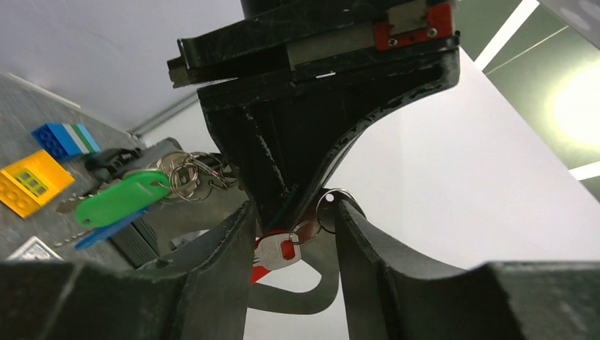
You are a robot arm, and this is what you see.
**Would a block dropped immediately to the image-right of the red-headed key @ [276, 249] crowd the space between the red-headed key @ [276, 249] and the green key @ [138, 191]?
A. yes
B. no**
B.

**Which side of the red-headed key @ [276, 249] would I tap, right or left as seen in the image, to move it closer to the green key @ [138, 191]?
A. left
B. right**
B.

